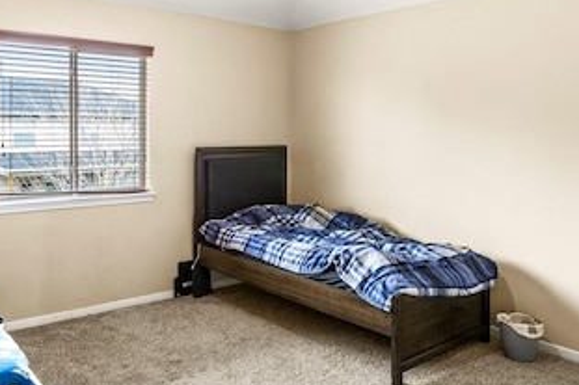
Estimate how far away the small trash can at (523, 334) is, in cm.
306.8
